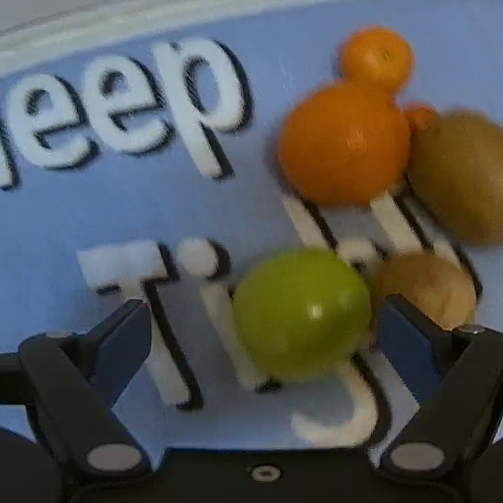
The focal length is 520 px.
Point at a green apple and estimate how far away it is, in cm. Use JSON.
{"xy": [303, 306], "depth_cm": 17.3}
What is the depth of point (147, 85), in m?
0.247
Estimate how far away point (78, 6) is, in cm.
25.2
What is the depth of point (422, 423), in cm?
6.9
